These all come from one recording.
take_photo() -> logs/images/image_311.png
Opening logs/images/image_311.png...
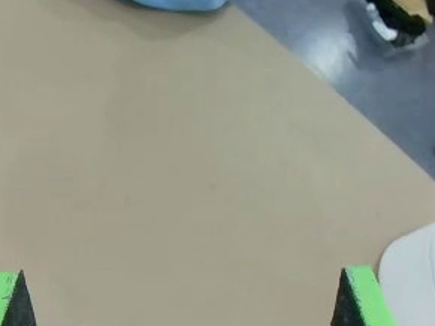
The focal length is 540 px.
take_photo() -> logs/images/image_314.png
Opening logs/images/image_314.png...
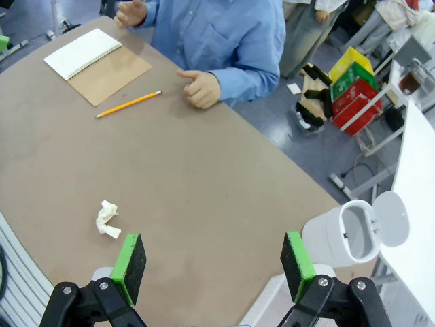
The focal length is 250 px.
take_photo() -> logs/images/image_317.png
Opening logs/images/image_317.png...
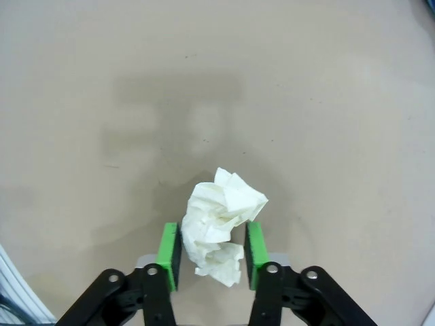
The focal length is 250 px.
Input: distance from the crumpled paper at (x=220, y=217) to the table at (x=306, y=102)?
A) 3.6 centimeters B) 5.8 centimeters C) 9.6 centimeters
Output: C
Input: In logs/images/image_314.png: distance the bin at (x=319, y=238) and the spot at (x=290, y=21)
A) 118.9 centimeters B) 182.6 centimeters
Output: B
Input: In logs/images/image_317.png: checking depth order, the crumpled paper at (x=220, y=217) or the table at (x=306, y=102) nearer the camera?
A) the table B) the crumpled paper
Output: B
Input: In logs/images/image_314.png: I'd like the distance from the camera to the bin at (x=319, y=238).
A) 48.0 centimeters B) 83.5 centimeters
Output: A
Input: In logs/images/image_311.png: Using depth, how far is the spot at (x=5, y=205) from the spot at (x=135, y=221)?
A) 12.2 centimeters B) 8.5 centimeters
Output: A
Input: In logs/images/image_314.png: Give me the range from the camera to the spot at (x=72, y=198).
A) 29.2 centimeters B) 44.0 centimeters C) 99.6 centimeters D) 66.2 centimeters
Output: B
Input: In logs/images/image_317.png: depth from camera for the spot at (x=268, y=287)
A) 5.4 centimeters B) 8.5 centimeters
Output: B
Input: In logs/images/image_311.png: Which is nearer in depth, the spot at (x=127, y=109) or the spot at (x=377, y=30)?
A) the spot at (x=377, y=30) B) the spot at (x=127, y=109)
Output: B
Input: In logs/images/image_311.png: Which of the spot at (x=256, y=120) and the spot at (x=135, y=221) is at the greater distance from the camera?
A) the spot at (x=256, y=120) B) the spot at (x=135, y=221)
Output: A
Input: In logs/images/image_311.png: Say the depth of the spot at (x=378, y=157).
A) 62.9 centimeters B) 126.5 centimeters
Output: A
